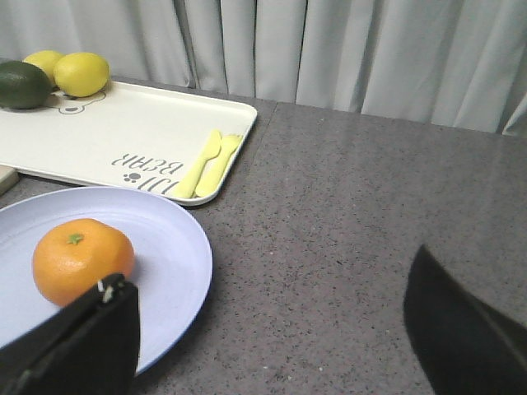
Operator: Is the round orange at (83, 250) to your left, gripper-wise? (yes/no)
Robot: yes
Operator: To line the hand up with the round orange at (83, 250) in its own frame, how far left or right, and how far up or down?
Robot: It's 0.139 meters to the left and 0.082 meters down.
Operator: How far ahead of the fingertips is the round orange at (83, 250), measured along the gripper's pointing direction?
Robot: I'd say 0.174 meters.
